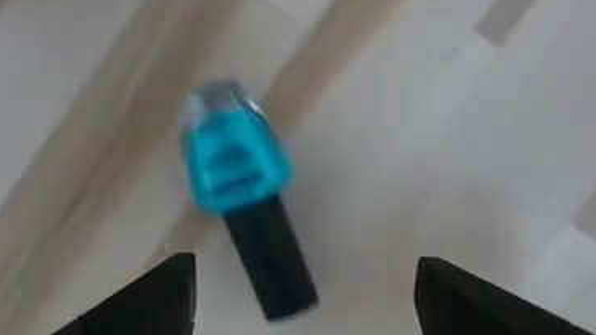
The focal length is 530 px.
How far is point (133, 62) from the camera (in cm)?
14.9
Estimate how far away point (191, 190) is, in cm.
14.9
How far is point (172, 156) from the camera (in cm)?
15.0
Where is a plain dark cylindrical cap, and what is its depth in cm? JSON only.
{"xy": [258, 223], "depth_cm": 13.6}
